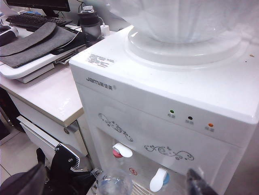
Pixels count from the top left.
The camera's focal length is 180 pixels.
Counting only the direction the gripper points, the dispenser seen at (170, 105) is ahead of the jaw tips by 13.5 cm.
To reach the dispenser seen at (170, 105), the hand has to go right.
